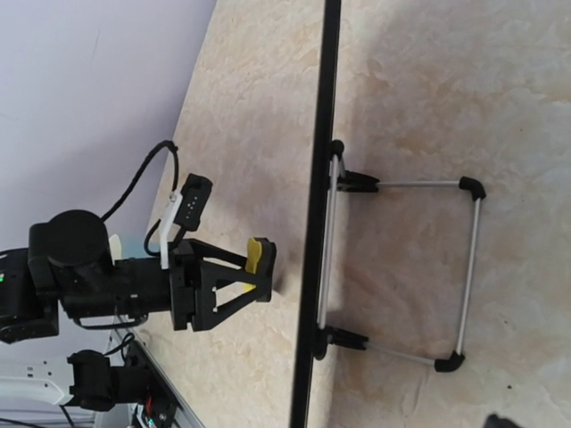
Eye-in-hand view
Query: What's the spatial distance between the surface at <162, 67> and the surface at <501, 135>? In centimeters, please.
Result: Approx. 66.2 cm.
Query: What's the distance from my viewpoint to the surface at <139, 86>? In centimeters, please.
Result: Approx. 80.9 cm.
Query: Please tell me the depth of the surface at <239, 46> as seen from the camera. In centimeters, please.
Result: Approx. 69.8 cm.
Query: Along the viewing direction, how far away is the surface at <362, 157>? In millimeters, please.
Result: Approx. 459 mm.
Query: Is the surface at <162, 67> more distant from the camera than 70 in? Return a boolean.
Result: False
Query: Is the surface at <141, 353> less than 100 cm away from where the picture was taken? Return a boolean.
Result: True
